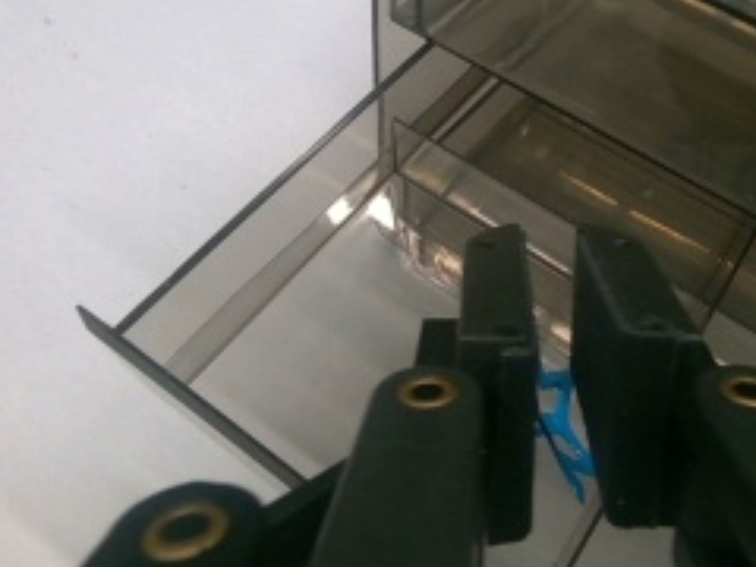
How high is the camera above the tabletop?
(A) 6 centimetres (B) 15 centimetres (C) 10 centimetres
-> B
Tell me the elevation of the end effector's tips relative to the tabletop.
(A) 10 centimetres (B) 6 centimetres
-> B
